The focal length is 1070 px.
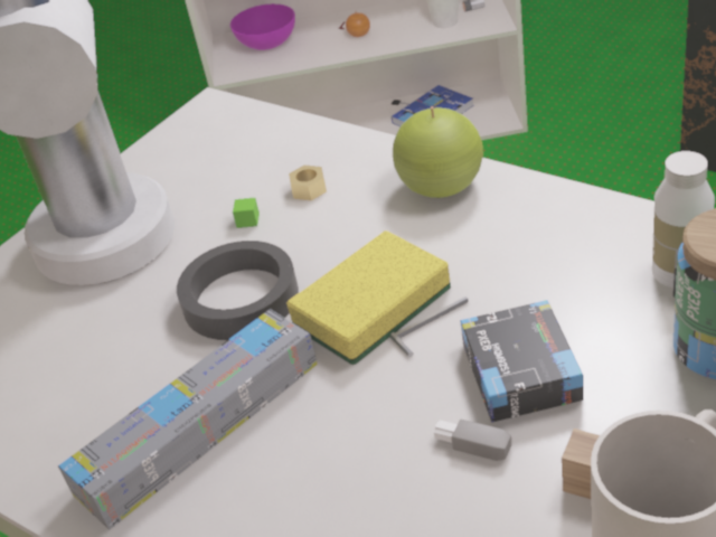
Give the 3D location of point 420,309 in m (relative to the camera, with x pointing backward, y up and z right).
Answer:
(-0.859, -0.033, 0.050)

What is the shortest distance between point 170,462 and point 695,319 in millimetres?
381

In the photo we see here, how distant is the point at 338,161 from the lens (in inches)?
41.15

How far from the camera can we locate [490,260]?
0.899 meters

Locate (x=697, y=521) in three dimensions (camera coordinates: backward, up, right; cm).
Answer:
(-55.6, -13.3, 17.9)

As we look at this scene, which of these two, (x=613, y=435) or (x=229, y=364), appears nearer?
(x=613, y=435)

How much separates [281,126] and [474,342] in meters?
0.414

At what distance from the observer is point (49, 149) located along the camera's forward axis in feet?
2.919

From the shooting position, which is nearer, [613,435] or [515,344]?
[613,435]

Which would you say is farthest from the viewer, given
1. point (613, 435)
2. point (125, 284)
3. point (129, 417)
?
point (125, 284)

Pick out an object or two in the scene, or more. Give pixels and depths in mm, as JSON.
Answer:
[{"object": "sponge", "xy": [369, 295], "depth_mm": 844}, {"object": "mug", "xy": [662, 477], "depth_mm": 646}]

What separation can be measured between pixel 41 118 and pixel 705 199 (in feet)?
1.698

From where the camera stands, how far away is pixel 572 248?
895 millimetres

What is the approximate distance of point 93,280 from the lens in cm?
94.6

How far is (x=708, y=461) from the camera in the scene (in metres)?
0.611

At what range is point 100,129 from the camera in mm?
908

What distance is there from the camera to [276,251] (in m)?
0.913

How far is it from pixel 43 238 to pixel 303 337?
291 millimetres
